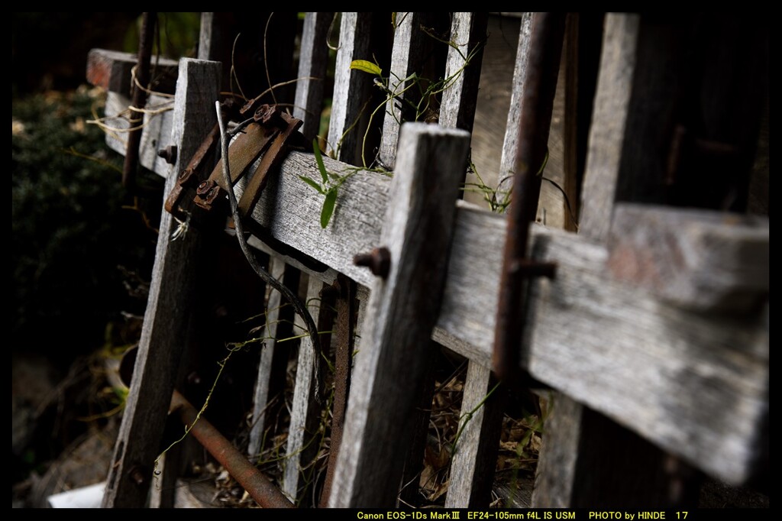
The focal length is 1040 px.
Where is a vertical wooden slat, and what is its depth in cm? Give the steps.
Pixel: (483, 381)
Edge pixels: (467, 506), (526, 13)
Size in pixels = √((526 − 467)² + (506 − 13)²) = 497 px
Real size ≈ 54.5 cm
Depth = focal length × real size ÷ size in pixels = 1040 × 54.5 ÷ 497 = 114.0 cm
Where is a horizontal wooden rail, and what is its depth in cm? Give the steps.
Pixel: (567, 318)
Edge pixels: (107, 107), (764, 417)
Size in pixels = √((764 − 107)² + (417 − 107)²) = 726 px
Real size ≈ 58.8 cm
Depth = focal length × real size ÷ size in pixels = 1040 × 58.8 ÷ 726 = 84.2 cm
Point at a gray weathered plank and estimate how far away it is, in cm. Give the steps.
Pixel: (163, 306)
Edge pixels: (128, 503), (206, 63)
Size in pixels = √((206 − 128)² + (503 − 63)²) = 447 px
Real size ≈ 63.7 cm
Depth = focal length × real size ÷ size in pixels = 1040 × 63.7 ÷ 447 = 148.2 cm
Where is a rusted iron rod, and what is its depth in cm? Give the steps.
Pixel: (526, 188)
Edge pixels: (501, 379), (548, 12)
Size in pixels = √((548 − 501)² + (379 − 12)²) = 370 px
Real size ≈ 31.7 cm
Depth = focal length × real size ÷ size in pixels = 1040 × 31.7 ÷ 370 = 89.1 cm
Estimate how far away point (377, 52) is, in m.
1.373
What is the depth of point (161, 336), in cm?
147.8
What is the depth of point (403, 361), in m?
0.983
